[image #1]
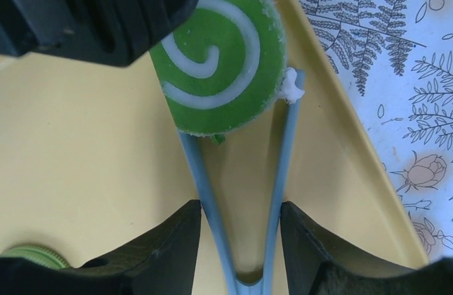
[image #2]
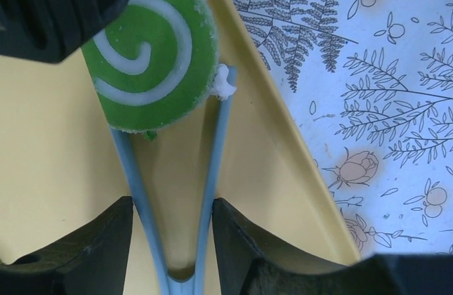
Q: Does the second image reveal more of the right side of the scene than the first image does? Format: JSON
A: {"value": "yes"}
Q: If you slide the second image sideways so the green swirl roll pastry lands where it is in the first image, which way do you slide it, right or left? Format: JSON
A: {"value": "right"}
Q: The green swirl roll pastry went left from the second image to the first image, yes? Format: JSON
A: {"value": "no"}
